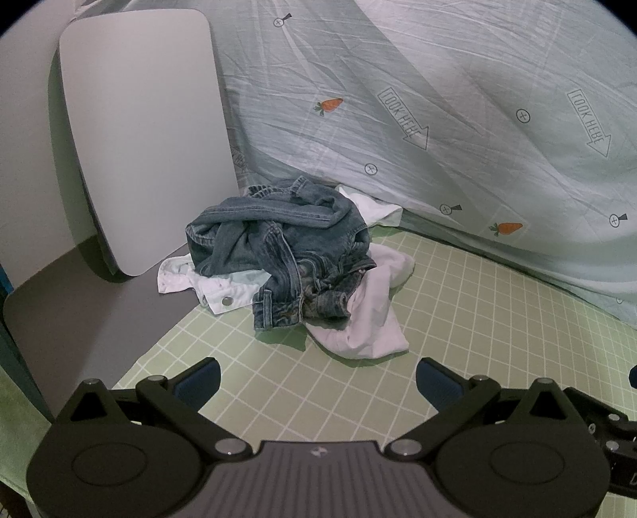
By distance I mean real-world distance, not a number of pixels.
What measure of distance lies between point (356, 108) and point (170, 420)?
0.587 metres

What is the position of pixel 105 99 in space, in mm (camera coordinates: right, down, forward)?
(-359, -319, 332)

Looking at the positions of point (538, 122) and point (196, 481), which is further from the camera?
point (538, 122)

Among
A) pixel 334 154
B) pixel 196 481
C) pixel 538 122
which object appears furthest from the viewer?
pixel 334 154

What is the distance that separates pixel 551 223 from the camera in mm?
431

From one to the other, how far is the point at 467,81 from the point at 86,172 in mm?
670

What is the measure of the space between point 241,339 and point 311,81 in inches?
19.95

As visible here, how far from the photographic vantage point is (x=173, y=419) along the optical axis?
0.223 feet

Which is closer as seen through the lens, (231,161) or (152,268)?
(152,268)

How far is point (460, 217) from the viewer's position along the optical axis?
1.780 feet

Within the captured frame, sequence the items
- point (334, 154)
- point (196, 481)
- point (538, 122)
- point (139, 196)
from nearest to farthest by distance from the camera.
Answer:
point (196, 481) → point (538, 122) → point (139, 196) → point (334, 154)

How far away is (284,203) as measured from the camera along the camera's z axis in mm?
474

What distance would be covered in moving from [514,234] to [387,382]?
39.7 cm

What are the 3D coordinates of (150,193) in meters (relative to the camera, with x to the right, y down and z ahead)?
(-0.325, -0.183, 0.494)

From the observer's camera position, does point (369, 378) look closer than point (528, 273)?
Yes

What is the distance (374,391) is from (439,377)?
25.2 centimetres

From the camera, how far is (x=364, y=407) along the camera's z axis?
33.1 centimetres

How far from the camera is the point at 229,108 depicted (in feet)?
1.949

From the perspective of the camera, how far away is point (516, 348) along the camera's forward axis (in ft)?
1.273

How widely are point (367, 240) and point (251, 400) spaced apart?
317 millimetres

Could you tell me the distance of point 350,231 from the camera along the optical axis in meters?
0.477

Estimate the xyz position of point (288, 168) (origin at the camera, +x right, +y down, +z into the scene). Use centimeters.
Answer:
(-6.3, -26.3, 62.4)

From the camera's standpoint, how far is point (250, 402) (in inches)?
13.00
